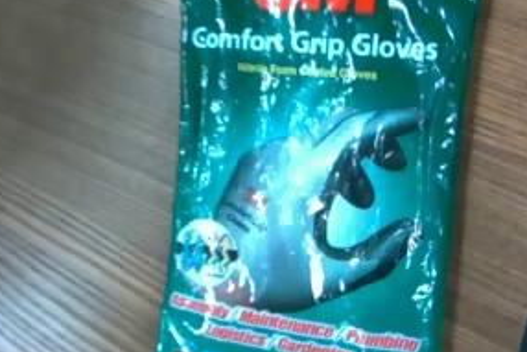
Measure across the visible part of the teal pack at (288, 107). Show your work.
Real size ≈ 12.8 cm
Edge pixels: (183, 100), (462, 120)
Size in pixels = √((462 − 183)² + (120 − 100)²) = 280 px
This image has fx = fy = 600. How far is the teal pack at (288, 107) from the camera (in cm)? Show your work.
Depth = focal length × real size ÷ size in pixels = 600 × 12.8 ÷ 280 = 27.4 cm
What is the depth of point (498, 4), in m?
0.26
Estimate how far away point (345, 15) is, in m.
0.27
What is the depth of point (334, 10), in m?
0.27
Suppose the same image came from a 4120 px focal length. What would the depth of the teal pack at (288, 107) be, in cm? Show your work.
Depth = focal length × real size ÷ size in pixels = 4120 × 12.8 ÷ 280 = 188.3 cm
